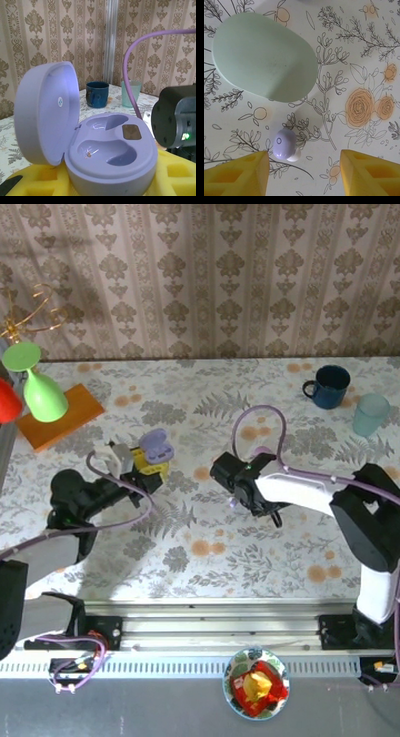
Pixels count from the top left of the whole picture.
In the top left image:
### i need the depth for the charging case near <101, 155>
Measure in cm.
Approximately 7.0 centimetres.

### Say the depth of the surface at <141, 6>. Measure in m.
Approximately 0.733 metres.

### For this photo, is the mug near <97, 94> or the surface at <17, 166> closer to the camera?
The surface at <17, 166>.

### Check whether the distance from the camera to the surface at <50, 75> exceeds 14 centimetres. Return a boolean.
False

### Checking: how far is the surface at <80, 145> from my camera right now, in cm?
Approximately 7.0 centimetres.

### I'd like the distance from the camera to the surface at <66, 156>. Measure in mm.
Approximately 65 millimetres.

